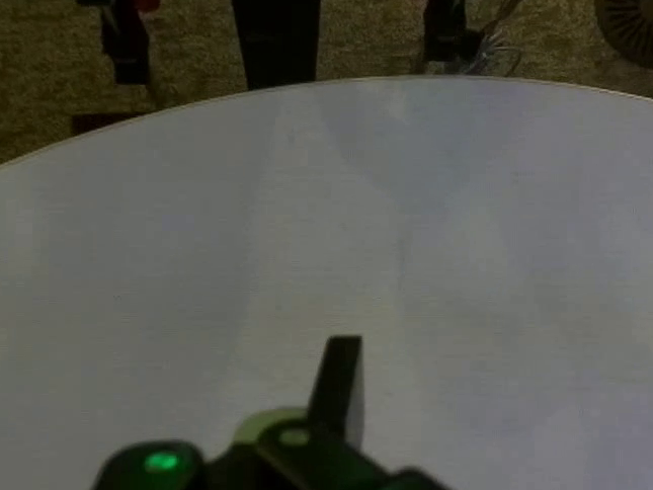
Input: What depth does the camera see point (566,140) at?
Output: 48.6 centimeters.
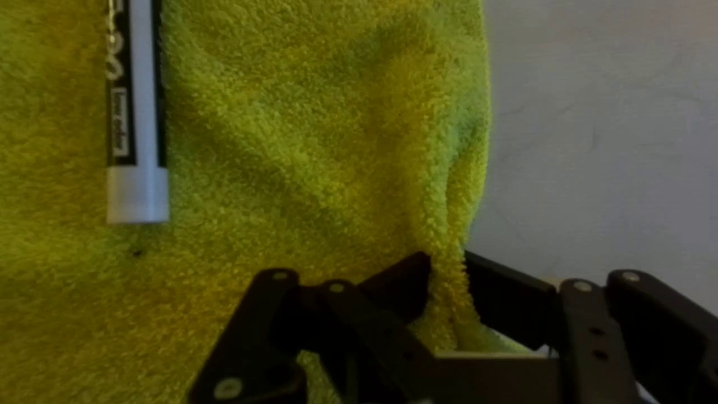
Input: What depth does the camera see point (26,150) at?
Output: 14.6 centimeters.
